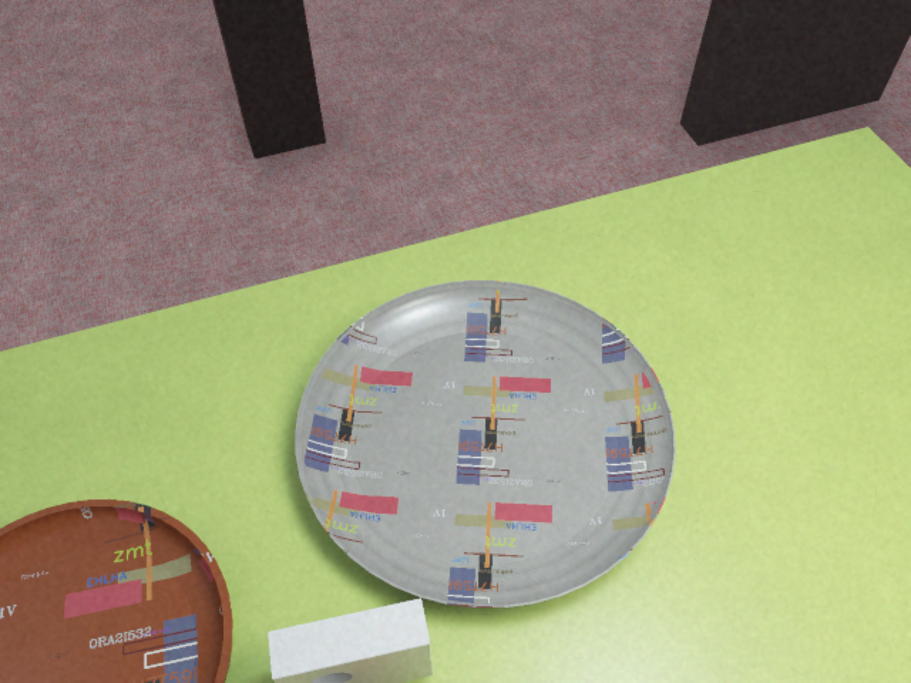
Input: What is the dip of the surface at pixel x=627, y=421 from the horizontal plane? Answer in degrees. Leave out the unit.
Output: 20
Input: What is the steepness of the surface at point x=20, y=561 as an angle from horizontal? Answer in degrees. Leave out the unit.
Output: 21
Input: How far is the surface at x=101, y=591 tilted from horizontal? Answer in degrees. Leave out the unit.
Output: 0
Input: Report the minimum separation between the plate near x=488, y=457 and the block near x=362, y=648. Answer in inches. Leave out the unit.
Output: 0.5
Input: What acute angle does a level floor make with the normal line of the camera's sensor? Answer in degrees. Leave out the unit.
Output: 53
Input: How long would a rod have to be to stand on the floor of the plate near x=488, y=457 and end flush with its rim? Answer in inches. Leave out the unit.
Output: 0.8
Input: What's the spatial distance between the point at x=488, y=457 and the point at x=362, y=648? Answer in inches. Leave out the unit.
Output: 6.6
